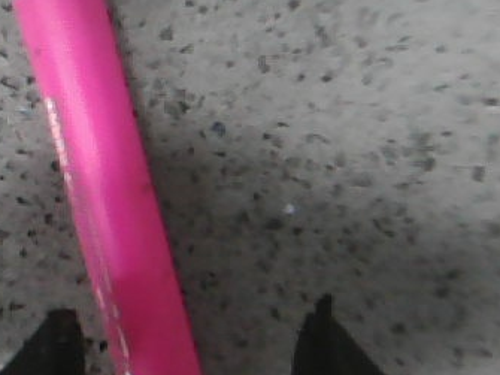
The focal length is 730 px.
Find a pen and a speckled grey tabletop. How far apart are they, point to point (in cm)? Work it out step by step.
Pen: pixel (115, 274), depth: about 13.3 cm
Speckled grey tabletop: pixel (435, 51), depth: about 15.0 cm
Difference in the image plane: about 7.6 cm
Depth difference = 15.0 - 13.3 = 1.7 cm
Total distance = sqrt(difference in the image plane^2 + depth difference^2) = sqrt(7.6^2 + 1.7^2) = 7.8 cm
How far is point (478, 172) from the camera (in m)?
0.15
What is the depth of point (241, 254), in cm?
14.9
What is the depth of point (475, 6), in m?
0.15
